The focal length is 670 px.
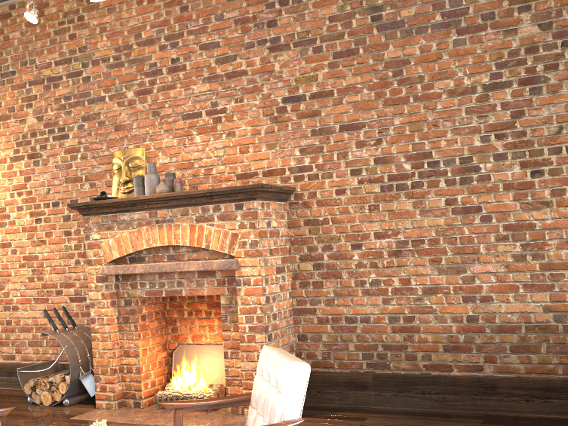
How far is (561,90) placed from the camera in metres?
4.91

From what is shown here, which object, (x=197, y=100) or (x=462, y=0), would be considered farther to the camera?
(x=197, y=100)

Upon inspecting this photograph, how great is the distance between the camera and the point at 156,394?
5.85 metres

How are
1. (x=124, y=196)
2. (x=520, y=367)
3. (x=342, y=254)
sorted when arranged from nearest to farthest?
(x=520, y=367) < (x=342, y=254) < (x=124, y=196)

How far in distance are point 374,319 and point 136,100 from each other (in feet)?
10.3

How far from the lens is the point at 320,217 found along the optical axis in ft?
18.8

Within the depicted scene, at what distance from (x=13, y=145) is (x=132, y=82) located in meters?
1.69

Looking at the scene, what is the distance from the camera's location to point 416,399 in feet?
17.4

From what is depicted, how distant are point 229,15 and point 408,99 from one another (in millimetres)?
1872

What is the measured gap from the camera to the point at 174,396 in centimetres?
582

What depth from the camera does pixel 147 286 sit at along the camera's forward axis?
596 cm

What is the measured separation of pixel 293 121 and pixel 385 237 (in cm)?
130

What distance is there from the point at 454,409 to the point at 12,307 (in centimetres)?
484

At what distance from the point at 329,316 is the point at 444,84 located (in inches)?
83.1

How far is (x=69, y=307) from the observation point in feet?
22.8

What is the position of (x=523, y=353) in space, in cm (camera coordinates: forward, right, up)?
(498, 181, -107)

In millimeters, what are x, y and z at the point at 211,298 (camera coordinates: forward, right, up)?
(6152, -668, -789)

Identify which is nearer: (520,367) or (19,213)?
(520,367)

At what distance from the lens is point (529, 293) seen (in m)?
4.97

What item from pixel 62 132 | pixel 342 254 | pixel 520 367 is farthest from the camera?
pixel 62 132

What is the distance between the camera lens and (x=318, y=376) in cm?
569

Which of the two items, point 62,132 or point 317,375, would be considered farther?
point 62,132

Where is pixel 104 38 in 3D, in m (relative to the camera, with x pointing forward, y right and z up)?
(6.77, -1.78, 1.73)
